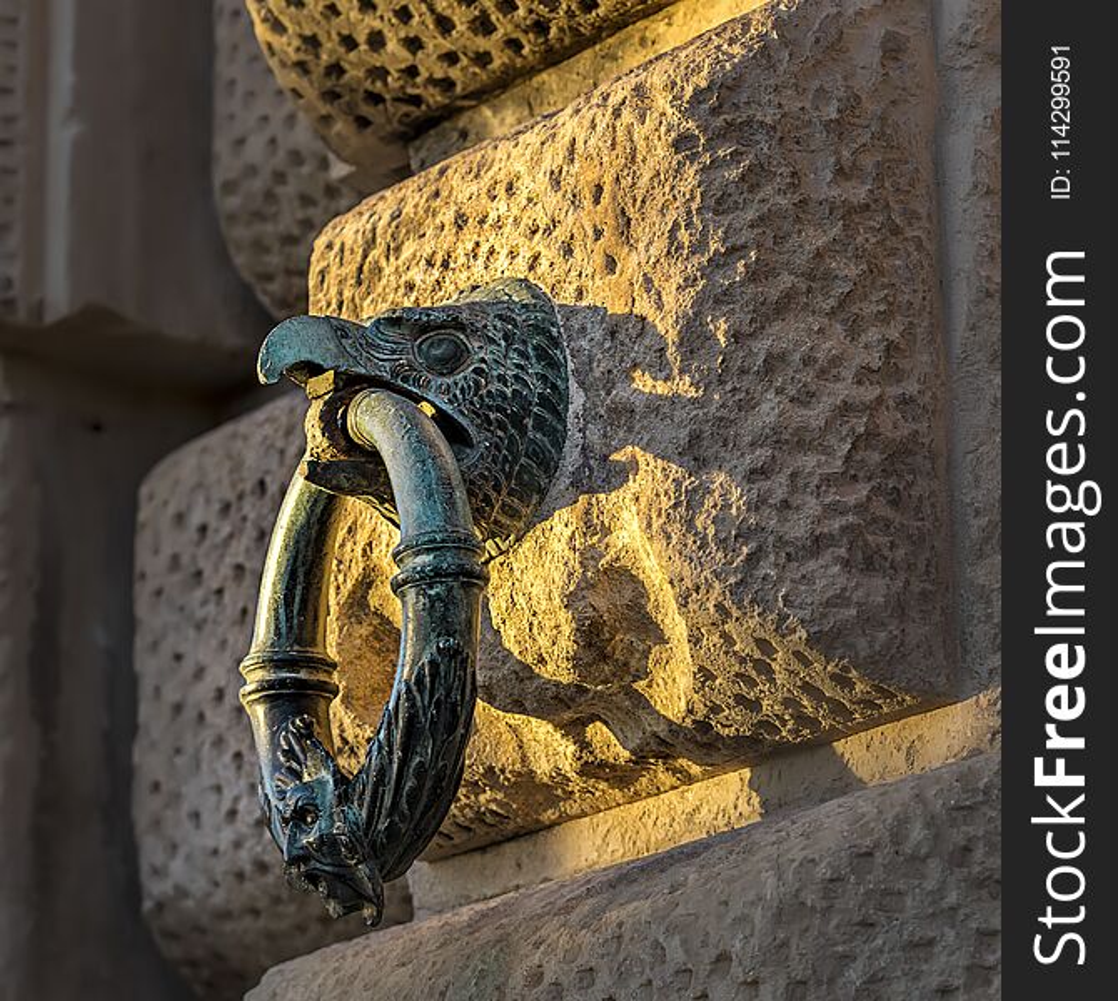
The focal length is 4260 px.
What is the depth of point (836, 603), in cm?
300.5
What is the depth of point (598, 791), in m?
3.317
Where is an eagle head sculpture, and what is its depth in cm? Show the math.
Position in the image: (456, 386)
Opposite edges: (262, 356), (563, 419)
Size in the image = √((563 - 262)² + (419 - 356)²) = 308 px
Real size ≈ 23.0 cm
Depth = focal length × real size / size in the image = 4260 × 23.0 / 308 = 318.1 cm
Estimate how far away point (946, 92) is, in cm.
314.9
